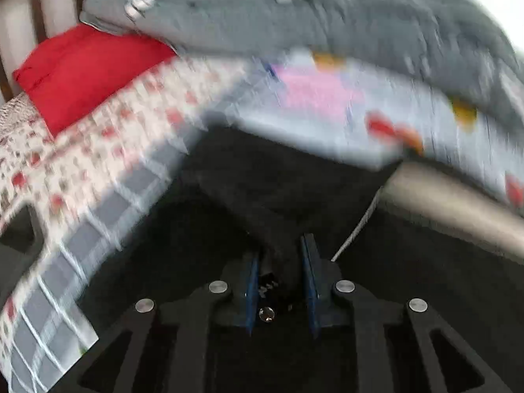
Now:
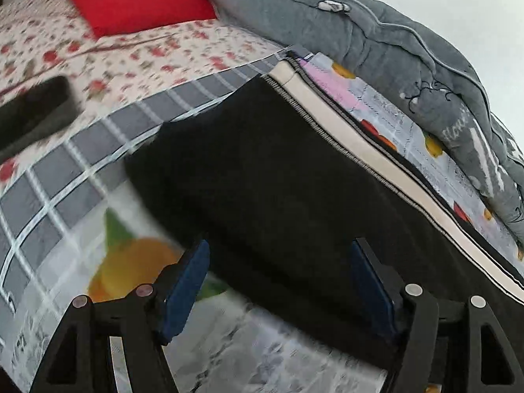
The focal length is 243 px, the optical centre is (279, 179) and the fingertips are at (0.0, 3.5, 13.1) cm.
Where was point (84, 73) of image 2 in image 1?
[45, 190]
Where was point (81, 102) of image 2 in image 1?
[44, 226]
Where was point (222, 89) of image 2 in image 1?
[173, 154]
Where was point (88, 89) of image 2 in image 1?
[49, 208]
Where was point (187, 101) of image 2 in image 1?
[135, 191]
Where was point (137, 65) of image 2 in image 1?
[90, 159]
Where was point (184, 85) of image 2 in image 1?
[134, 167]
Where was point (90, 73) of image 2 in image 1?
[50, 187]
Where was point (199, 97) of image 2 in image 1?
[149, 177]
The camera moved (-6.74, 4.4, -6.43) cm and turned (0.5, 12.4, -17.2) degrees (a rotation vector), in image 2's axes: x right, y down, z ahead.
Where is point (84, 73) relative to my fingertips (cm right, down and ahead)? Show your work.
Match in image 1: (45, 190)
Lens distortion: too large to triangulate
Depth ≈ 17.6 cm
Right of the camera ≈ -20.8 cm
Down from the camera ≈ -11.2 cm
Offset = (right, down, depth) − fingertips = (-20.8, -11.2, 17.6) − (0.0, 3.5, 13.1) = (-20.8, -14.7, 4.5) cm
Between the fingers? no
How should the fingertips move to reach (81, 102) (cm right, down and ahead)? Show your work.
Match in image 1: (44, 226)
Lens distortion: too large to triangulate
Depth ≈ 15.7 cm
Right of the camera ≈ -18.1 cm
Down from the camera ≈ -7.0 cm
Offset = (right, down, depth) − fingertips = (-18.1, -7.0, 15.7) − (0.0, 3.5, 13.1) = (-18.1, -10.5, 2.6) cm
Between the fingers? no
